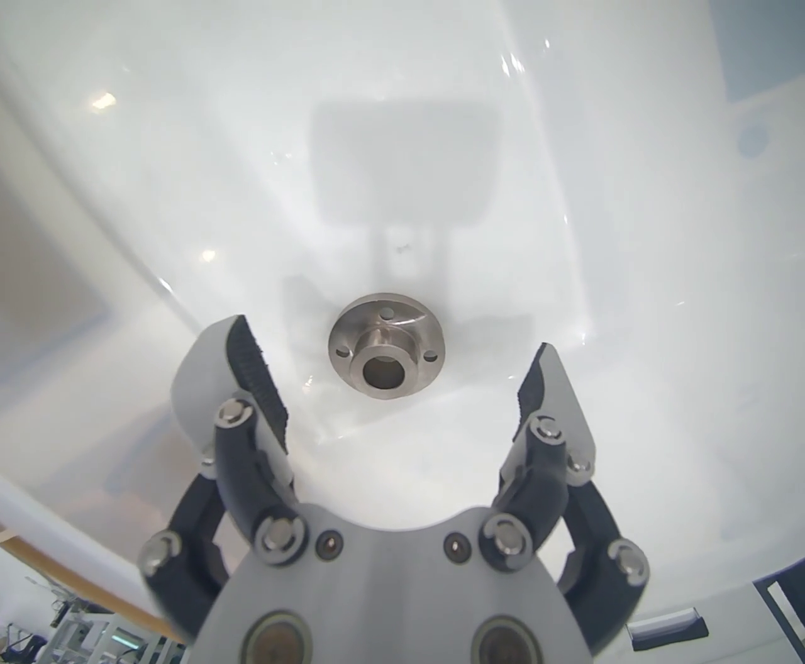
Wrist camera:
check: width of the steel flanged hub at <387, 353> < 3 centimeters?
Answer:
No
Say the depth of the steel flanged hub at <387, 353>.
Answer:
12.9 centimeters
